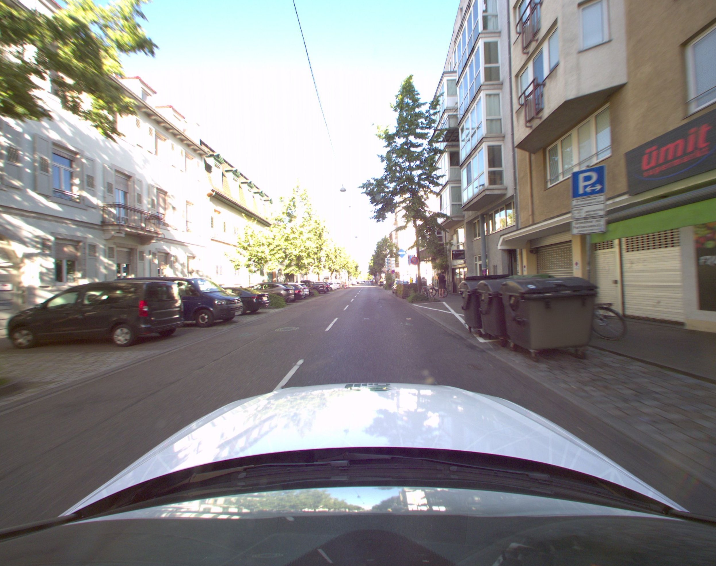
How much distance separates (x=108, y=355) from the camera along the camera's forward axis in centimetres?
659

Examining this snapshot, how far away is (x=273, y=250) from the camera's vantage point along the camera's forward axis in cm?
2882

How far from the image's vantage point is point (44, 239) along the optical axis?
10872 mm

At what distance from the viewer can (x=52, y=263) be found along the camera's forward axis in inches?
439

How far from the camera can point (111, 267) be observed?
1364cm

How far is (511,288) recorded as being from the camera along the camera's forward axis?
513 cm

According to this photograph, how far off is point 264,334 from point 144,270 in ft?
38.0

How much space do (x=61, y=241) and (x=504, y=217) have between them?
2139 cm

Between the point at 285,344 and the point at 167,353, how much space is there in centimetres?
291

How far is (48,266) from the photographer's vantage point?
36.1 feet

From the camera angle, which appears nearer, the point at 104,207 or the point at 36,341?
the point at 36,341

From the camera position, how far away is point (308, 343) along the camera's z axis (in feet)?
22.6

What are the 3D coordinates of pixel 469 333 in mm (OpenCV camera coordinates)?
(3068, 1353, 7621)

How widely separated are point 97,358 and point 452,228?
76.1 feet

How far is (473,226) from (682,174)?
15.2 m

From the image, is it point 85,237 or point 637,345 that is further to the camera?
point 85,237

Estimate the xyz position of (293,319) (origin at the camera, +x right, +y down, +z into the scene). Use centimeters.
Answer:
(-268, 150, 1177)

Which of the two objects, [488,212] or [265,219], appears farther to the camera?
[265,219]

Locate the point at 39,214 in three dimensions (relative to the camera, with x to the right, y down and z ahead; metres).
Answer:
(-11.97, -2.58, 10.74)

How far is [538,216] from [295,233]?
2302 centimetres

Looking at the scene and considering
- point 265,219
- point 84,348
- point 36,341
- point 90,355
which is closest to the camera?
point 90,355

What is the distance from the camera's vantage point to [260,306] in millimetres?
14411

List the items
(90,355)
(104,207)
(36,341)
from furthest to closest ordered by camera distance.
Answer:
(104,207)
(36,341)
(90,355)
